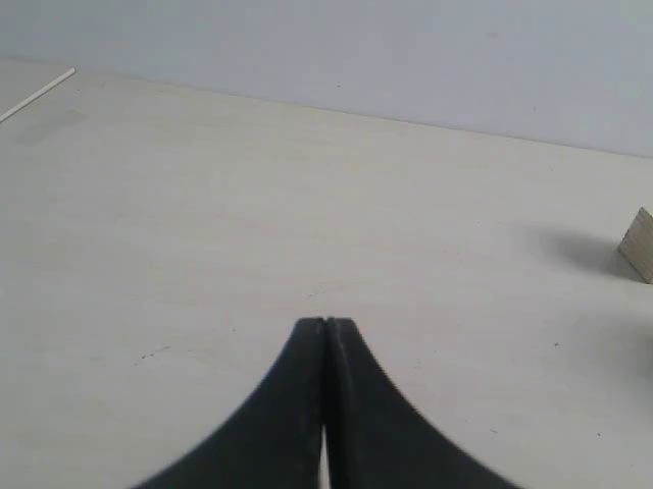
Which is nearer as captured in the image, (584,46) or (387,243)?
(387,243)

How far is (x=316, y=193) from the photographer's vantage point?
1.640 ft

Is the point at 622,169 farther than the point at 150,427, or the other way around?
the point at 622,169

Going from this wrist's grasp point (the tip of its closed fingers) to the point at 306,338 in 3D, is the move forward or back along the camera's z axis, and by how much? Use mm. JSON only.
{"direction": "back", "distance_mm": 17}

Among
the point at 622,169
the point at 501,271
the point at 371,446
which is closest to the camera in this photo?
the point at 371,446

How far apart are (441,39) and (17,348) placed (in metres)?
0.523

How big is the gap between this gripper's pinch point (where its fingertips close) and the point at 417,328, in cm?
26.1

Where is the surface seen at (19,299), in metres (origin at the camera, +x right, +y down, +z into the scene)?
(-0.208, 0.053, 0.347)

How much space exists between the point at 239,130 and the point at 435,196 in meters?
0.239

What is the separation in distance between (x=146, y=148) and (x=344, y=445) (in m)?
0.510

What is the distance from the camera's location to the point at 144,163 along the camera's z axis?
50.6 cm

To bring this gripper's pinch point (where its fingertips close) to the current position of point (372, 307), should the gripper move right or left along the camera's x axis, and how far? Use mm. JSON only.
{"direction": "right", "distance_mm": 35}

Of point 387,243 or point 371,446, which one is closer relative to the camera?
point 371,446

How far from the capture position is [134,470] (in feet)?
0.864

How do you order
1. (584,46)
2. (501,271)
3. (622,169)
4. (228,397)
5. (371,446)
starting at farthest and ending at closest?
(622,169) > (584,46) > (501,271) > (228,397) > (371,446)

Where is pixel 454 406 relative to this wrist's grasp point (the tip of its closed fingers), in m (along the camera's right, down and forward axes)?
(0.080, 0.085, 0.198)

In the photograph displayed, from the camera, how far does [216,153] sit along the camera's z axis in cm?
54.1

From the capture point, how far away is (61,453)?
0.871ft

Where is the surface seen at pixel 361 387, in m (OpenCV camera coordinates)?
(0.006, 0.028, 0.085)

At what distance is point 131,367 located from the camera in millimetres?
313

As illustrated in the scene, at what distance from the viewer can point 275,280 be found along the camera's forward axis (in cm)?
39.1

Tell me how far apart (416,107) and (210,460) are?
2.065ft

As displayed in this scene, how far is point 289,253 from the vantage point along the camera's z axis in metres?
0.419

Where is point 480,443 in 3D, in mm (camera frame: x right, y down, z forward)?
(92, 131, 300)

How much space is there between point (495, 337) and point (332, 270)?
13.3 centimetres

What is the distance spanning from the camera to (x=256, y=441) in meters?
0.068

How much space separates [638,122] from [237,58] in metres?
0.508
